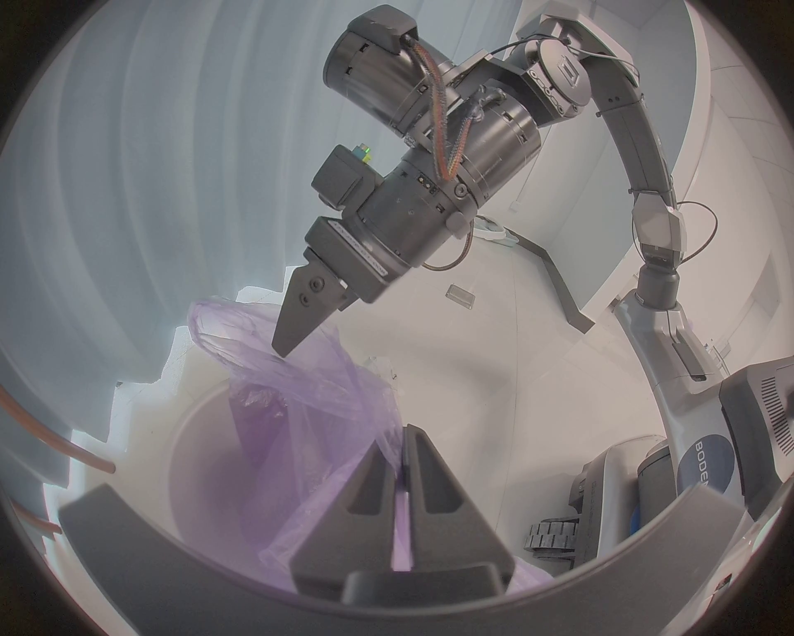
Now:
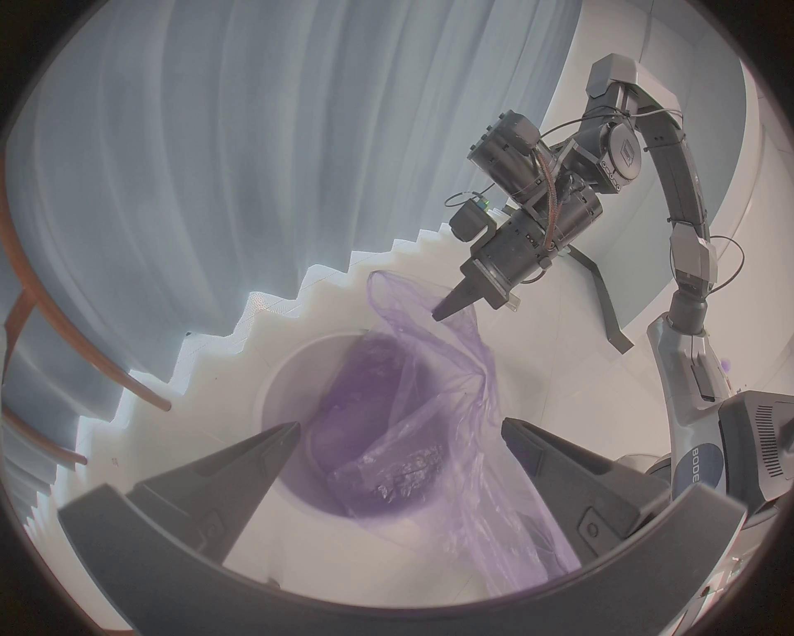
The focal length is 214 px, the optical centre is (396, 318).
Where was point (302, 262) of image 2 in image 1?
[228, 286]
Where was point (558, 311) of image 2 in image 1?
[514, 302]
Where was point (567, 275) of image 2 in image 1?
[518, 265]
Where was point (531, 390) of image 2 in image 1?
[499, 389]
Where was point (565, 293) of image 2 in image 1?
[519, 282]
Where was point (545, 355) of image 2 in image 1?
[507, 349]
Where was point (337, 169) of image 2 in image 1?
[255, 176]
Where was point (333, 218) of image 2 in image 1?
[257, 232]
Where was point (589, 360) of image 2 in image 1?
[553, 346]
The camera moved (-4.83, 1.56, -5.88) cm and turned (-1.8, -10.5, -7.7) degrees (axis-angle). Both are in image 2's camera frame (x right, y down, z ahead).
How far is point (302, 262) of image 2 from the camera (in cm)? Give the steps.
Same point in image 1: (228, 286)
Lens distortion: too large to triangulate
Estimated depth ≈ 56.5 cm
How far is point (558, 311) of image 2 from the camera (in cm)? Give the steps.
Same point in image 1: (514, 302)
Lens distortion: too large to triangulate
Estimated depth ≈ 91.3 cm
